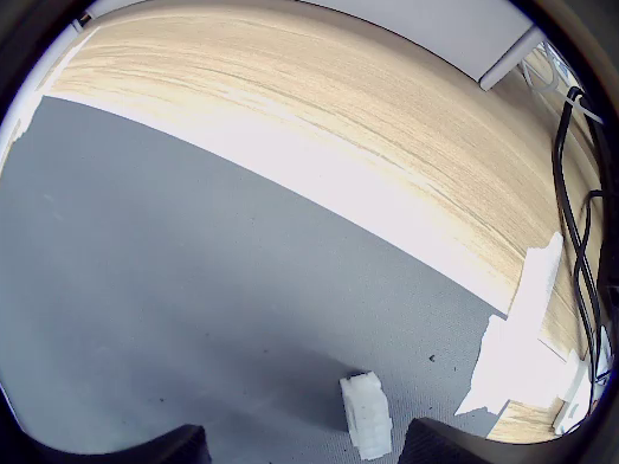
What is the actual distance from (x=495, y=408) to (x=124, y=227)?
175 mm

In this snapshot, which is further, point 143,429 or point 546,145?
point 546,145

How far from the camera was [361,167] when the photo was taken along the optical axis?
11.3 cm

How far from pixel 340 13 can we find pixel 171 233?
130 mm

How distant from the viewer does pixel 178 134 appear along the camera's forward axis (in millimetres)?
113

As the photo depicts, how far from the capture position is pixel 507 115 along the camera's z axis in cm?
12.0

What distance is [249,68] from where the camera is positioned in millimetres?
117

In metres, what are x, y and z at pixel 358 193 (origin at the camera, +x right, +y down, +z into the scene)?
(0.016, -0.013, 0.112)

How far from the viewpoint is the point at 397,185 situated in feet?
0.37

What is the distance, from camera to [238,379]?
10.3 cm

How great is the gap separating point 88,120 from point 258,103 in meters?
0.09

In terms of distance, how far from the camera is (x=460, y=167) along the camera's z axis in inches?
4.52

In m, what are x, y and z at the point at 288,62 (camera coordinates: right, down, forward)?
(-0.008, -0.071, 0.118)

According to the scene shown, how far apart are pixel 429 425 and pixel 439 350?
41mm

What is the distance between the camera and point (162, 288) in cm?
10.6

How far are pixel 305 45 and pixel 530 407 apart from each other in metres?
0.21

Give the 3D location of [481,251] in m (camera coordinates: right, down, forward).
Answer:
(0.065, 0.006, 0.111)

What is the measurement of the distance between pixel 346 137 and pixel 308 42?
2.08 inches

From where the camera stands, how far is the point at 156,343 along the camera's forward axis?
0.338 ft
